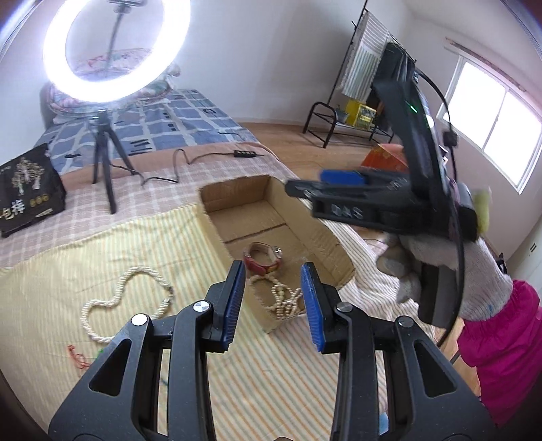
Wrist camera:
(1) depth of the spot at (329, 121)
Report lengths in cm. Leave out the unit.
Solution: 171
(2) The spot at (239, 347) or the spot at (263, 241): which one is farther away from the camera?
Solution: spot at (263, 241)
(3) What's the camera's distance to the spot at (183, 334)? Report lengths in cm. Leave out the unit.
Solution: 6
(4) How much distance separates the camera from the spot at (402, 307)? Report lengths in cm. Leave out the unit.
Solution: 33
(5) whats closer to the camera the spot at (442, 203) or the spot at (232, 190)
Solution: spot at (442, 203)
